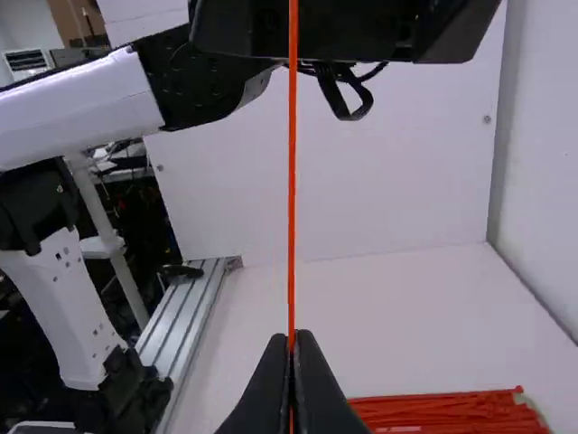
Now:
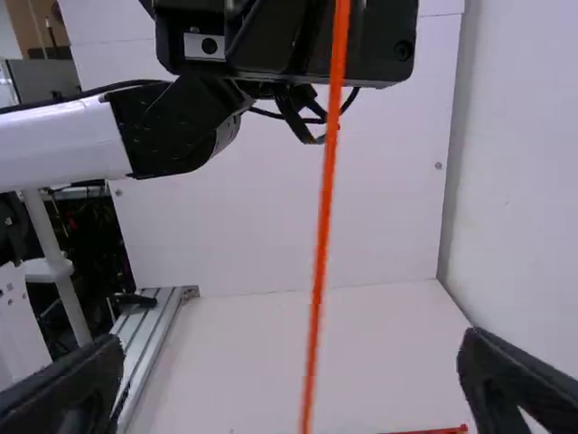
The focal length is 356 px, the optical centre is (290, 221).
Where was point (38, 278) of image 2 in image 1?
[94, 254]
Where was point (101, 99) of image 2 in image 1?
[129, 50]
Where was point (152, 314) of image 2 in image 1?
[199, 283]
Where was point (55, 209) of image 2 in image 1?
[105, 191]
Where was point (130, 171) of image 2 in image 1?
[162, 123]
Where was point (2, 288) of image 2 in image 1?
[59, 252]
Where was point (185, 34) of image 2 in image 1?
moved
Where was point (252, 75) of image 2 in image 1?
moved
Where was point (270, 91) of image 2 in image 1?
moved
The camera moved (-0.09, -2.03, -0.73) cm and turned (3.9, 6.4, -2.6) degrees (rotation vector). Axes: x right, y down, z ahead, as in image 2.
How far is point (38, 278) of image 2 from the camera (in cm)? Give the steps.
In image 1: (94, 254)
Lens distortion: small
Without the rotation = (94, 254) rotated by (-3.9, -6.4, 2.6) degrees = (35, 271)
Shift in y = 271 - 278 = -7 px, too small to triangulate
Depth ~ 103.9 cm
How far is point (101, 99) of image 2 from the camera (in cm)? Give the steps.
In image 1: (129, 50)
Lens distortion: small
Without the rotation = (129, 50) rotated by (-3.9, -6.4, 2.6) degrees = (92, 62)
Shift in y = 62 - 99 = -37 px
Pixels from centre = 62 - 221 = -159 px
Depth = (focal length * move down - pixels from centre * move ahead) / shift = (356 * (-2.03) - (-159) * (-0.73)) / (-37) = (-722.68 - 116.07) / (-37) = -838.75 / (-37) = 22.7 cm
